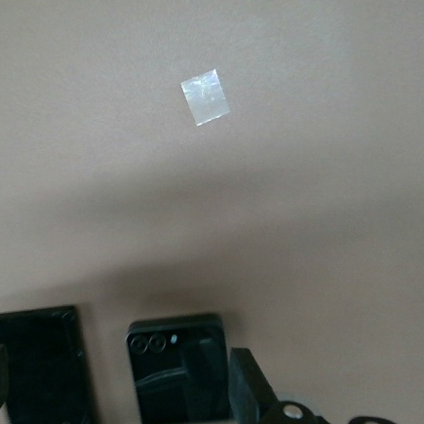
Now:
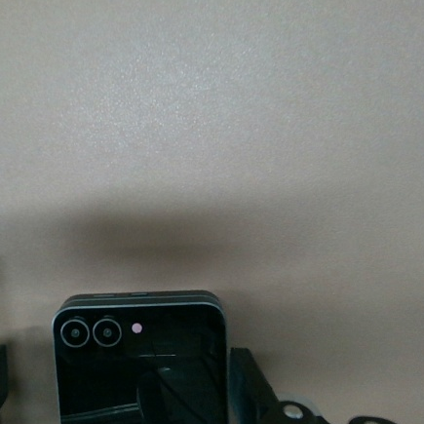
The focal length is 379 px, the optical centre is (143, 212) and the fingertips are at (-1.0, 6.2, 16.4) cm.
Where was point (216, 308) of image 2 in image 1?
[218, 325]
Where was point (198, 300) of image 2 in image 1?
[207, 322]
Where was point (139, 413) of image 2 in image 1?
[185, 375]
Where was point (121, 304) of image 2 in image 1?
[163, 327]
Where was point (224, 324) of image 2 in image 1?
[224, 331]
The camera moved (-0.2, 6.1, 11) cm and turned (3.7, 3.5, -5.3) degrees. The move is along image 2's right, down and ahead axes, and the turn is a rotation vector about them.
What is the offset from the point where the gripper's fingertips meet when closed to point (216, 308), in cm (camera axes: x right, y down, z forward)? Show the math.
In image 1: (218, 325)
Lens distortion: small
Corrected for the turn = (218, 325) rotated by (-3.7, -3.5, 5.3) degrees = (184, 356)
Disparity in y = 356 - 308 = 48 px
Pixels from centre = 356 - 212 = 144 px
Depth = (focal length × move down - pixels from centre × move ahead) / disparity = (379 × 6.1 - 144 × 11) / 48 = (2311.9 - 1584) / 48 = 727.9 / 48 = 15.2 cm
Right of the camera = (x - centre x) × depth / focal length = (216 - 143) × 15.2 / 379 = 2.9 cm
Down from the camera = (y - centre y) × depth / focal length = (308 - 212) × 15.2 / 379 = 3.9 cm
Offset = (right, down, depth) - fingertips = (2.9, 3.9, 15.2) - (-1.0, 6.2, 16.4) = (3.9, -2.3, -1.2) cm
Is that point where the fingertips would close? no
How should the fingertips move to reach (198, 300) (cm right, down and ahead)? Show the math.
In image 1: (207, 322)
Lens distortion: small
Corrected for the turn = (207, 322) rotated by (-3.7, -3.5, 5.3) degrees = (173, 353)
Disparity in y = 353 - 300 = 53 px
Pixels from centre = 353 - 212 = 141 px
Depth = (focal length × move down - pixels from centre × move ahead) / disparity = (379 × 6.1 - 141 × 11) / 53 = (2311.9 - 1551) / 53 = 760.9 / 53 = 14.4 cm
Right of the camera = (x - centre x) × depth / focal length = (198 - 143) × 14.4 / 379 = 2.1 cm
Down from the camera = (y - centre y) × depth / focal length = (300 - 212) × 14.4 / 379 = 3.3 cm
Offset = (right, down, depth) - fingertips = (2.1, 3.3, 14.4) - (-1.0, 6.2, 16.4) = (3.1, -2.9, -2.0) cm
Is that point where the fingertips would close? no
